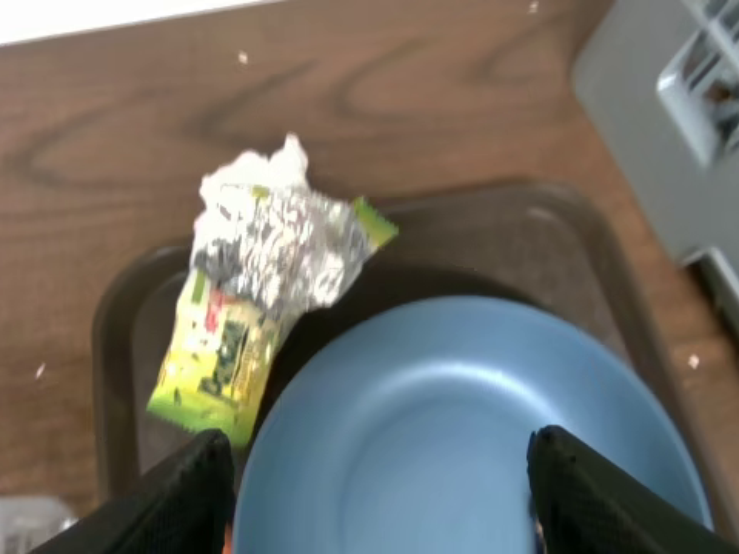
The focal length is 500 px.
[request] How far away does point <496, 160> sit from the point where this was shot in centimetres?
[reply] 33.0 cm
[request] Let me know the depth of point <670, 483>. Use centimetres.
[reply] 22.5 cm
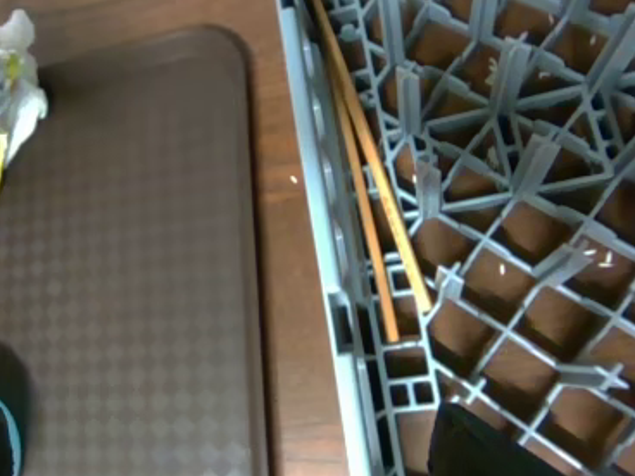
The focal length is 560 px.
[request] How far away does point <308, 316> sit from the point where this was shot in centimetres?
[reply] 37.3 cm
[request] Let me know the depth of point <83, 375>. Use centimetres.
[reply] 39.0 cm
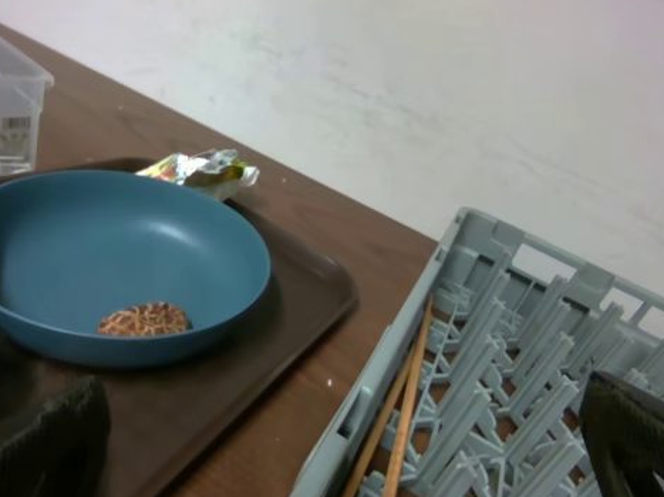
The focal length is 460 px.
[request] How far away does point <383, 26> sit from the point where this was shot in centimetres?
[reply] 56.2 cm
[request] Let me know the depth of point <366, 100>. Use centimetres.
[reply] 60.1 cm
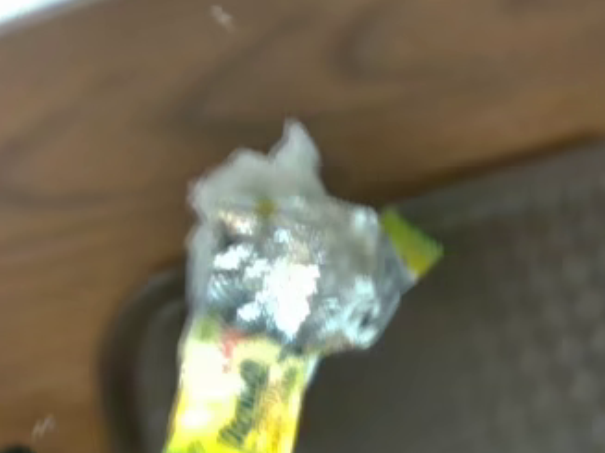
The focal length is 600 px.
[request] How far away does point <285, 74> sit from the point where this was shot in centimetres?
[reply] 33.2 cm
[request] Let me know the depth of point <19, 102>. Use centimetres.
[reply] 34.4 cm
